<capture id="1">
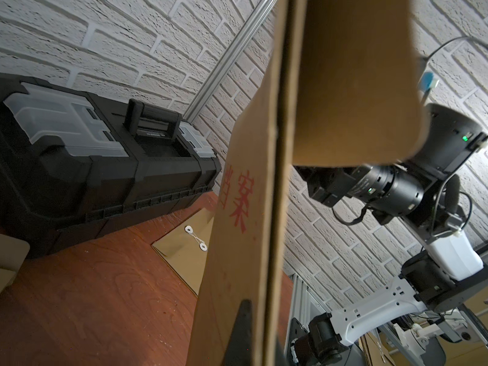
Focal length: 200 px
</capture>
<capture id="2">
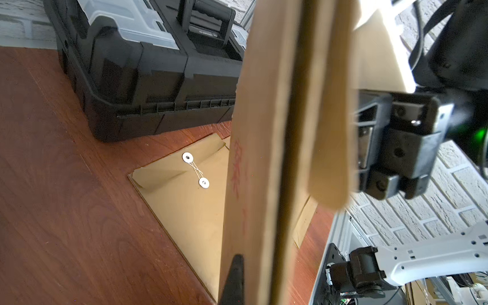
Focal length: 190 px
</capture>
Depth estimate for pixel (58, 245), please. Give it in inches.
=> 9.6 inches.
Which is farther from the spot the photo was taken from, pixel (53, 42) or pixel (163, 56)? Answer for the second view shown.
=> Pixel (53, 42).
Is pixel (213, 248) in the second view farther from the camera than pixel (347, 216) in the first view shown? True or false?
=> False.
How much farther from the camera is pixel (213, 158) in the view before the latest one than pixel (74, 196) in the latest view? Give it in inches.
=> 11.6 inches.
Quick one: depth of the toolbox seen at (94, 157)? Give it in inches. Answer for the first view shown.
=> 11.4 inches.
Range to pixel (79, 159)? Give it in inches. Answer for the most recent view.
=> 11.9 inches.
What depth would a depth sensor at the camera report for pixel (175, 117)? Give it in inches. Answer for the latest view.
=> 14.6 inches.
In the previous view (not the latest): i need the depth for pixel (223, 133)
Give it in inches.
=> 32.5 inches.
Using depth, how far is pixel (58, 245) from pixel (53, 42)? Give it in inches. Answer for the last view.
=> 14.8 inches.
